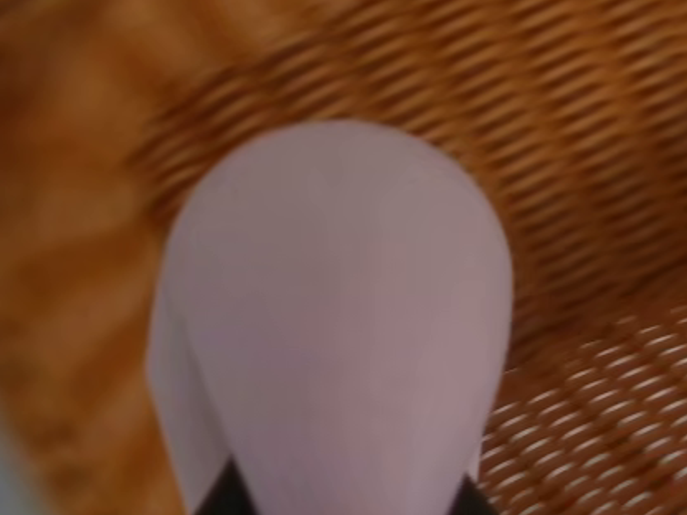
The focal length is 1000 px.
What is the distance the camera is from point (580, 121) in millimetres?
312

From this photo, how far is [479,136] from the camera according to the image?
308mm

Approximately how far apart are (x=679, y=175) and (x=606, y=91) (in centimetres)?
3.6

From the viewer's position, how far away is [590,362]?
320 mm

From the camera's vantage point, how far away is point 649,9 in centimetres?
30.9

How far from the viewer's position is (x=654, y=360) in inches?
12.30

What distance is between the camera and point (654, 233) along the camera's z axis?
322mm

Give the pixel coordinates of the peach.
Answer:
[342, 349]

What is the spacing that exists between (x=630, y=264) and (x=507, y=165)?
5.1cm

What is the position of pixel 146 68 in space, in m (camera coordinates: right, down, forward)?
(-0.056, -0.054, 0.282)

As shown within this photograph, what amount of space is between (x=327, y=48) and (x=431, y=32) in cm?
3.2

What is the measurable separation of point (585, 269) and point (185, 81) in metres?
0.14

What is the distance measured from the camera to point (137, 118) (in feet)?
0.95

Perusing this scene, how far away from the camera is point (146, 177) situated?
29.6 centimetres

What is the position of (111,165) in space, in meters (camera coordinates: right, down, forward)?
(-0.068, -0.027, 0.290)
